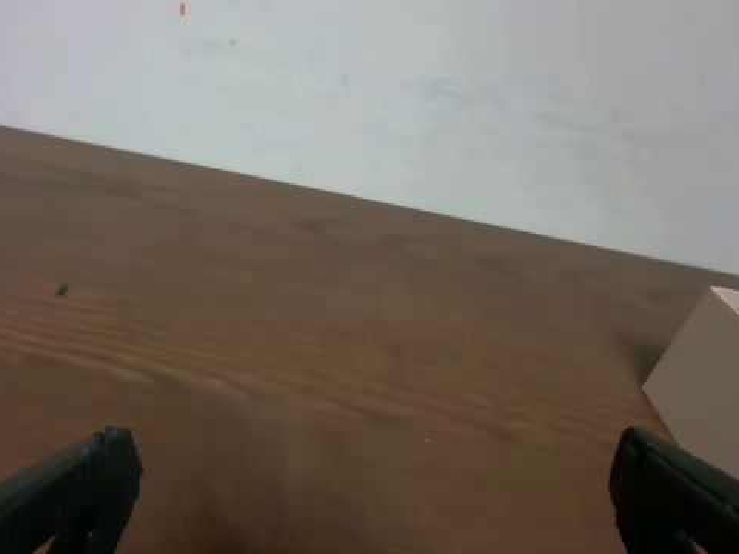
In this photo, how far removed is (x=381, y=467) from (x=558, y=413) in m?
0.151

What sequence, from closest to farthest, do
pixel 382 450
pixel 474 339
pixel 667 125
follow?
pixel 382 450, pixel 474 339, pixel 667 125

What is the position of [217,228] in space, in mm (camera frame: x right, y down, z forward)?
(-148, -47, 487)

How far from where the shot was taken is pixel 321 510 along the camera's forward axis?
0.867 ft

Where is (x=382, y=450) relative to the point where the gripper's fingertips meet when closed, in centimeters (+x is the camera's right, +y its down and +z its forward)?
(0.9, 7.2, 21.1)

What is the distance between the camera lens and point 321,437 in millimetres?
304

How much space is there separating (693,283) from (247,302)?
0.538m

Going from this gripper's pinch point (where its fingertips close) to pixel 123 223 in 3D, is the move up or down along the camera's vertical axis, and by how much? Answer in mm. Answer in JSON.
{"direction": "up", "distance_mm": 83}

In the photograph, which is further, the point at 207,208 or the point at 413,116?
the point at 413,116

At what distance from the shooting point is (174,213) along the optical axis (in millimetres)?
496

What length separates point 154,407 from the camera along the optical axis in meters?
0.298

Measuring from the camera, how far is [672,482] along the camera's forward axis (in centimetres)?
7.7

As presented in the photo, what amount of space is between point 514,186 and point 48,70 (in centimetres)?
55.0

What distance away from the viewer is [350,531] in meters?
0.258

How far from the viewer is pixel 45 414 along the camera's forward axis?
277 millimetres

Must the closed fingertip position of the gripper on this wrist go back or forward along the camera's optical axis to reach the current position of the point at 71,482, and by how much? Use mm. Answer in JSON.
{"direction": "back", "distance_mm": 20}

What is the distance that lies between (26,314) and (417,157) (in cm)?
41.6

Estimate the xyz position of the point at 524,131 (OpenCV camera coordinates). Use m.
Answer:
(0.174, -0.164, 0.564)

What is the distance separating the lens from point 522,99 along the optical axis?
0.545 metres

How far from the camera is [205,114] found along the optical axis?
1.873ft

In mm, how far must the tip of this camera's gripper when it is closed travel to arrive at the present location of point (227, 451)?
214

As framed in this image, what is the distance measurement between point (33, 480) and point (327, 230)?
46.6cm

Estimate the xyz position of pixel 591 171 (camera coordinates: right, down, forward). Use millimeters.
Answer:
(260, -123, 585)

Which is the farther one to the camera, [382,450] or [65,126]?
[65,126]

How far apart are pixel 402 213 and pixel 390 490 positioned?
1.248ft

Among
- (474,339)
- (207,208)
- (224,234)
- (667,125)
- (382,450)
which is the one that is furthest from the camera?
(667,125)

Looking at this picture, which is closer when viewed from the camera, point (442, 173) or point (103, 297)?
point (103, 297)
